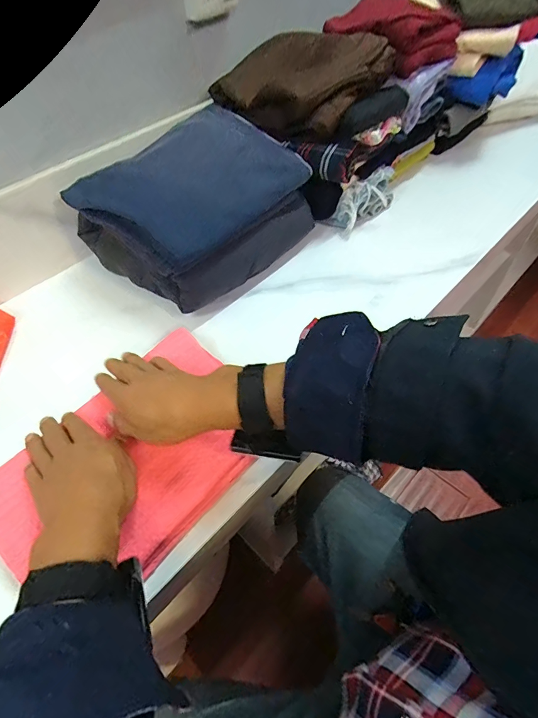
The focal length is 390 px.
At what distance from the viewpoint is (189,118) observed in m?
0.630

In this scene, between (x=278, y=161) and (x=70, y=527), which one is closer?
(x=70, y=527)

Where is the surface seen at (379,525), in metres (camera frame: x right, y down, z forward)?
(0.168, 0.252, 0.589)

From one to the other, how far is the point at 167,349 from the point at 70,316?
7.82 inches

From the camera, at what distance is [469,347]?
0.969ft

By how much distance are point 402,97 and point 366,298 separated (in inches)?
13.17

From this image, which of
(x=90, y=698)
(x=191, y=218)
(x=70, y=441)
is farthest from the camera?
(x=191, y=218)

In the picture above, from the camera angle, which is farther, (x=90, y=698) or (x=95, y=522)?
(x=95, y=522)

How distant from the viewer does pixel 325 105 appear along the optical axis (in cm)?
55.6

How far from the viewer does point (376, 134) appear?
59.3cm

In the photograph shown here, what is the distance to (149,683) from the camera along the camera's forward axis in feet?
0.770

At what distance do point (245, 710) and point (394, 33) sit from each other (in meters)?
1.001

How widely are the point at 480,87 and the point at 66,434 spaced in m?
0.877

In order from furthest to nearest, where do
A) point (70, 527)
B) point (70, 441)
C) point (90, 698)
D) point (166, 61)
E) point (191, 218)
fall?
point (166, 61) → point (191, 218) → point (70, 441) → point (70, 527) → point (90, 698)

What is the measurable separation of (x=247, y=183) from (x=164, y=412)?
36.5 centimetres

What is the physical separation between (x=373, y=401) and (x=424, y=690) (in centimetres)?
22.5

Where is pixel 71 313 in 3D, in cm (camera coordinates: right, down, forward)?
(-29.5, -6.8, 58.2)

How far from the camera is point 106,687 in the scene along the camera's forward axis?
0.708ft

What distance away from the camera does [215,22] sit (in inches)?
24.07

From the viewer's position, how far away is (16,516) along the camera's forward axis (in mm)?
389

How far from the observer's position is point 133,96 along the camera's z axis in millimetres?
648

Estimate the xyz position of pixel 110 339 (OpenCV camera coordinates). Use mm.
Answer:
(-231, -29, 566)

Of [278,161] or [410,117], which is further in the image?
[410,117]
